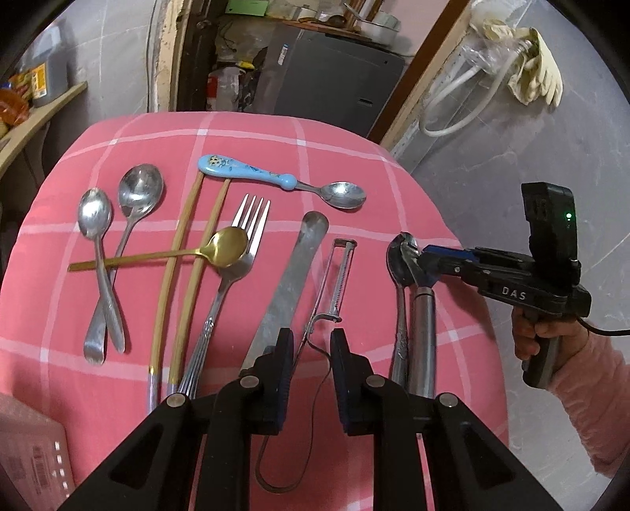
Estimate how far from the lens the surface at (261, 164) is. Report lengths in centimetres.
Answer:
19.8 centimetres, roughly.
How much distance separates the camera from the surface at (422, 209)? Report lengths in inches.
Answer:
Looks like 9.6 inches.
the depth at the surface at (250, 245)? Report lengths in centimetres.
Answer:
About 16.8 centimetres from the camera.
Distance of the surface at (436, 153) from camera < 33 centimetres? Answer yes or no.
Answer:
No
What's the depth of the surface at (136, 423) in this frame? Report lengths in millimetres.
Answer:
Somewhere near 90 millimetres.
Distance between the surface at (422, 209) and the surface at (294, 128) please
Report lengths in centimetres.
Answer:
roughly 16.9 centimetres
